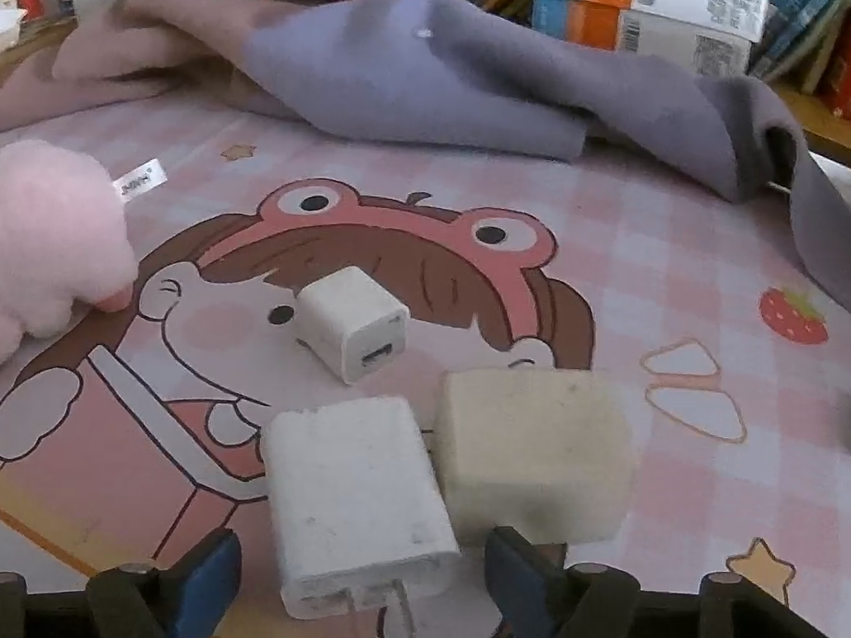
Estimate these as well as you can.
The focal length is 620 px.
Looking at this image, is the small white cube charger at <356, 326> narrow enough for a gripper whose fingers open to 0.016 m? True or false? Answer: false
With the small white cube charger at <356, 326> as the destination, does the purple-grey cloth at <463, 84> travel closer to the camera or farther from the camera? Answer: closer
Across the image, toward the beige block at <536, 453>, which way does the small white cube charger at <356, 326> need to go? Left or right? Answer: right
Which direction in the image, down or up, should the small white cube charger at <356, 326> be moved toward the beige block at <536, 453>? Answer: down
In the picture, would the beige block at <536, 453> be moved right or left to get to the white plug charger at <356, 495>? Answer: left
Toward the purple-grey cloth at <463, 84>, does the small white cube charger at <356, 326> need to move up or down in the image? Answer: up
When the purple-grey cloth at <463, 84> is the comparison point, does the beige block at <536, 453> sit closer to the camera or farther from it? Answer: closer
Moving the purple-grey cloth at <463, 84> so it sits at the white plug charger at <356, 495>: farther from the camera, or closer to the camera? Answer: closer
